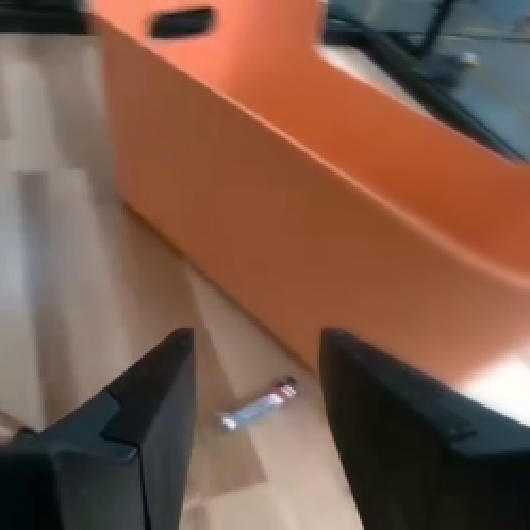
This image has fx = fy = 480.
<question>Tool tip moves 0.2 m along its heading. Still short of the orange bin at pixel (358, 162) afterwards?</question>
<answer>Yes</answer>
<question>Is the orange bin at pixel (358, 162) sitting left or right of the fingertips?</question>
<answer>Right</answer>
